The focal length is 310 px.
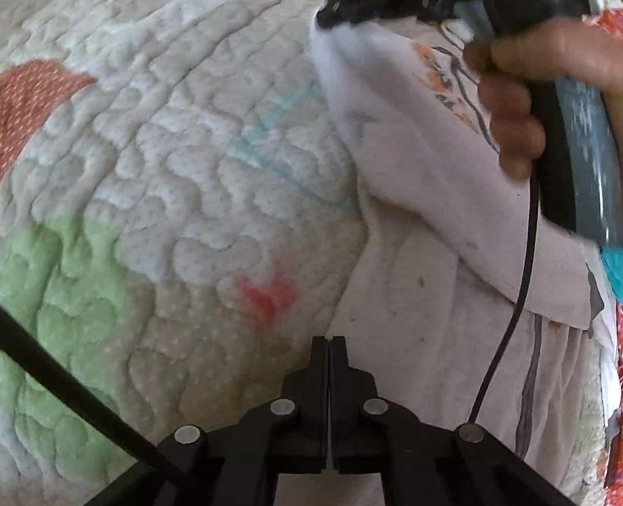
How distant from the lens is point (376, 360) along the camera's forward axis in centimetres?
13.8

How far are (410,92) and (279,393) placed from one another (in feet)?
0.708

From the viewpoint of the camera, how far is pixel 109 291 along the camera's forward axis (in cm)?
9.7

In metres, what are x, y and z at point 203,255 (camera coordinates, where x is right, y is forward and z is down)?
(-0.044, 0.119, 0.001)

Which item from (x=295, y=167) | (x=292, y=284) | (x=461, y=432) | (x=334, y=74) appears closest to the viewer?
(x=461, y=432)

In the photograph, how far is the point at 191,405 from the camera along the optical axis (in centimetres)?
10.0

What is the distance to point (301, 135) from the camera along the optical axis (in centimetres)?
16.3

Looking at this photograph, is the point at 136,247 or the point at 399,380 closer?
the point at 136,247

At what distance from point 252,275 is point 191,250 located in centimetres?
2.8

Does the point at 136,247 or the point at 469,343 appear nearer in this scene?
the point at 136,247

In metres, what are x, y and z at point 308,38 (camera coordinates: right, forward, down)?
(-0.005, 0.187, -0.160)

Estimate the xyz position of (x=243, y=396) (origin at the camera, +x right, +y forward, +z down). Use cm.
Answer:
(-2.7, 10.9, 5.6)

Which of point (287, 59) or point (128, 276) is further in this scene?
point (287, 59)

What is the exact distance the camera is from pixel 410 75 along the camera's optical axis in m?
0.213

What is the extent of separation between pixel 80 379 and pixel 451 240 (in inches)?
8.13

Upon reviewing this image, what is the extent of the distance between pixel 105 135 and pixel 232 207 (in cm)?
7.2

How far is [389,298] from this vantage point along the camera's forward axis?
0.152m

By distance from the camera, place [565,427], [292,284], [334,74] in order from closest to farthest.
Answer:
[292,284] < [334,74] < [565,427]

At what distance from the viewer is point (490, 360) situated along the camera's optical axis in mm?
174

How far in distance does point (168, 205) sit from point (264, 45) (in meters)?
0.130

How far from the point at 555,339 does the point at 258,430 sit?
0.279 metres

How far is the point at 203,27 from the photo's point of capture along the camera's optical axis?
14.4 centimetres

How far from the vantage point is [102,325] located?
0.092m
